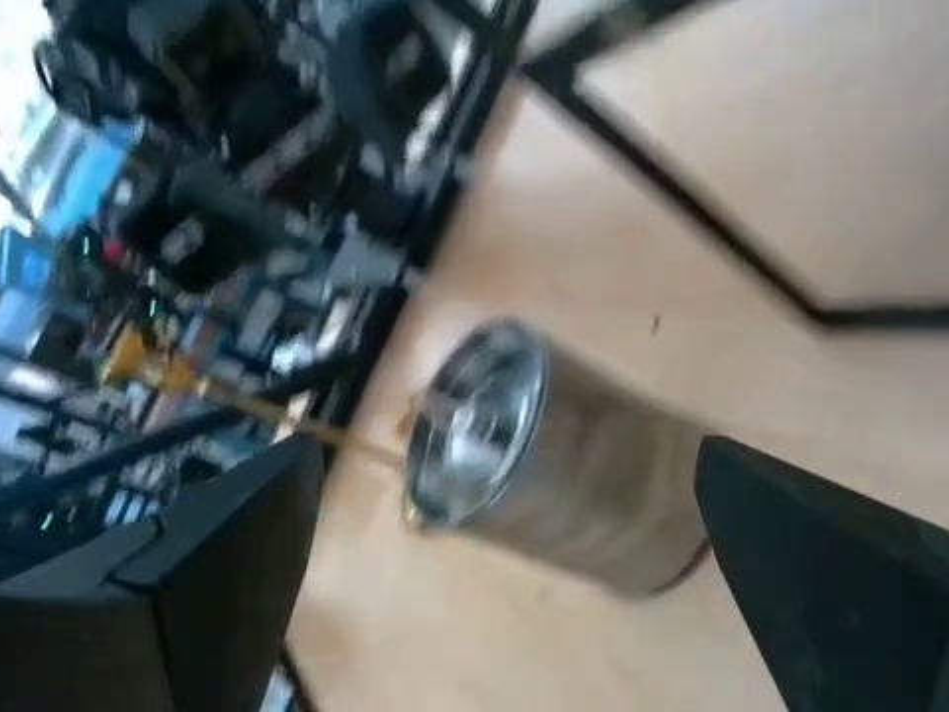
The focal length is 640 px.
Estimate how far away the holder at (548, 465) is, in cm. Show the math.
True size ≈ 6.5 cm
Edge pixels: (531, 559), (593, 371)
Size in the image = √((593 − 531)² + (559 − 371)²) = 198 px
Depth = focal length × true size / size in the image = 640 × 6.5 / 198 = 21.0 cm
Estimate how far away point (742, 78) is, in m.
0.316
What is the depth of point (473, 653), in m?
0.302
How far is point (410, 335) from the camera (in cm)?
51.9
